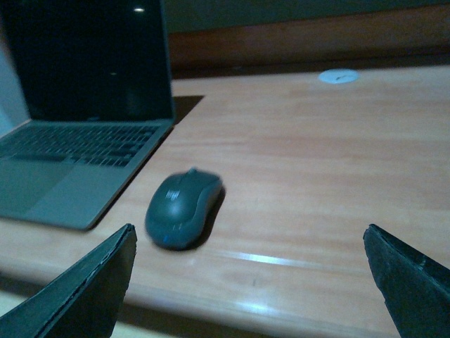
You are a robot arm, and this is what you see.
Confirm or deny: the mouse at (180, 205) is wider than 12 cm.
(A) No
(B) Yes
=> (A)
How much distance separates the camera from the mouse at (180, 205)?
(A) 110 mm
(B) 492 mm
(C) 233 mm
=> (C)
